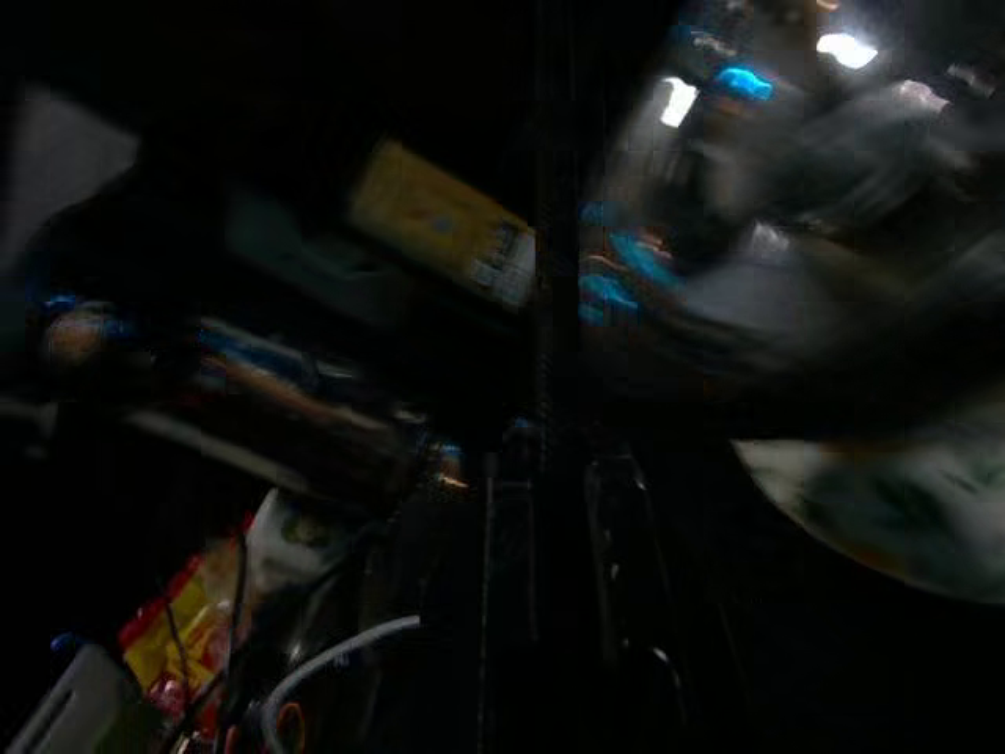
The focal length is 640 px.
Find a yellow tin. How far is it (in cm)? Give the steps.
Pixel: (449, 220)
Edges: (426, 266), (471, 188)
Size in pixels = sqrt((471 - 426)^2 + (266 - 188)^2) = 90 px
Actual size: about 6.6 cm
Distance from the camera = focal length * actual size / size in pixels = 640 * 6.6 / 90 = 46.9 cm
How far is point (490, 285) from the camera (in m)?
0.464
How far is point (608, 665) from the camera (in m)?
0.064
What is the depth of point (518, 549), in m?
0.075
